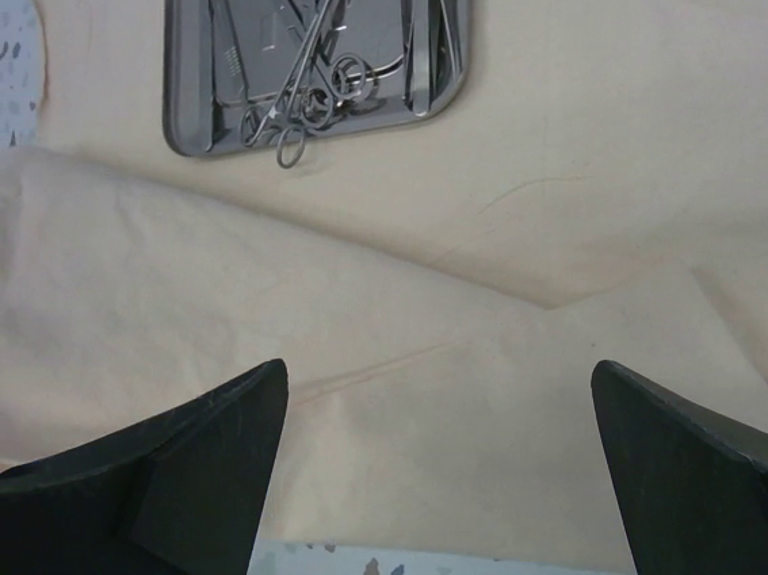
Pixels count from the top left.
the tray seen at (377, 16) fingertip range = 26 centimetres
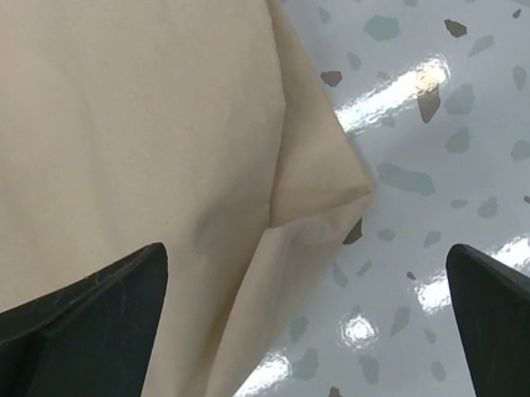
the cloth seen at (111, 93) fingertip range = 17 centimetres
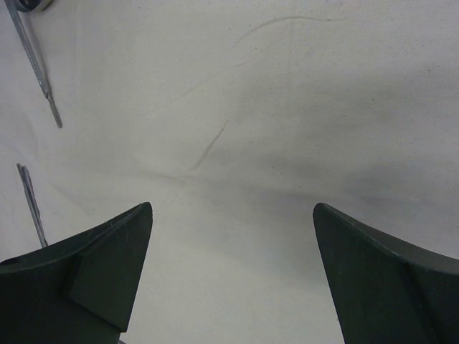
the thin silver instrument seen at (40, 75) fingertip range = 25 centimetres
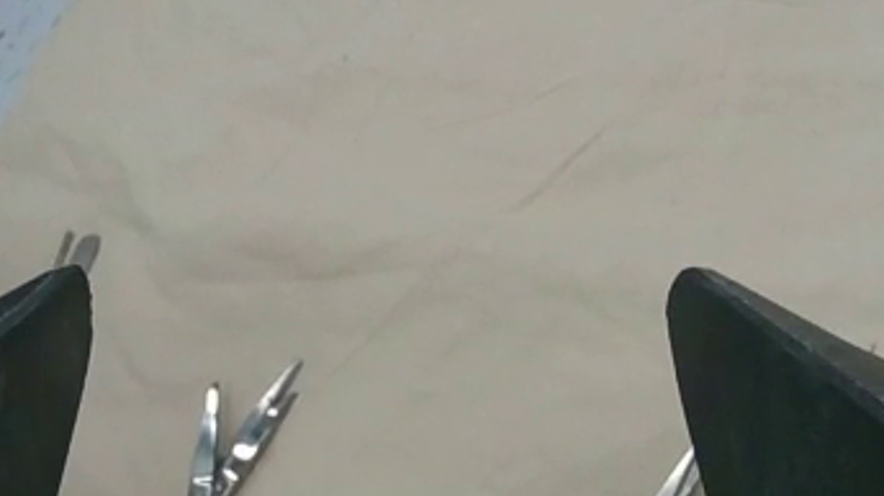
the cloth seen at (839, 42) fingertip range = 28 centimetres
